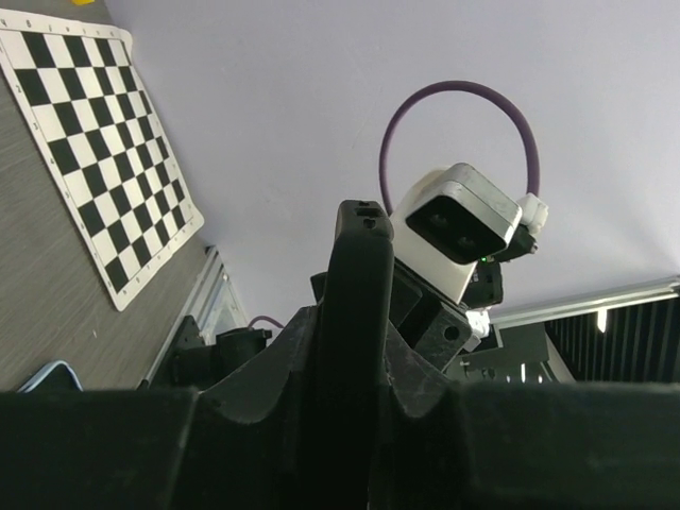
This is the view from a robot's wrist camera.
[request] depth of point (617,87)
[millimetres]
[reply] roughly 760 millimetres
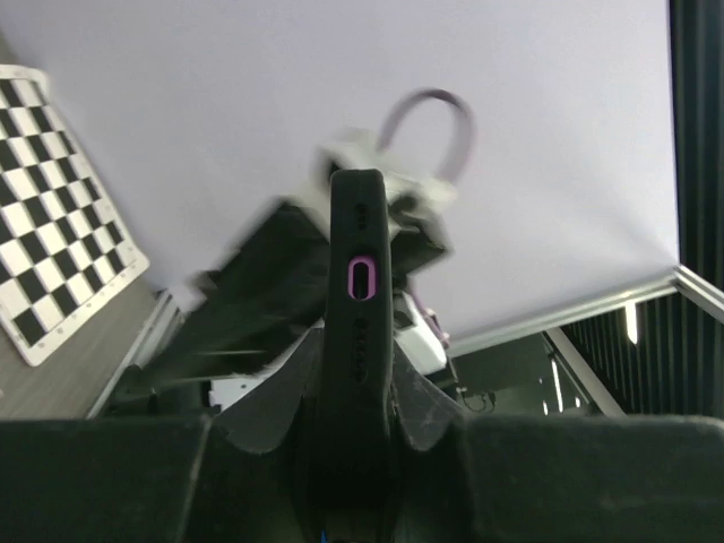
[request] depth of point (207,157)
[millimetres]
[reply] roughly 790 millimetres
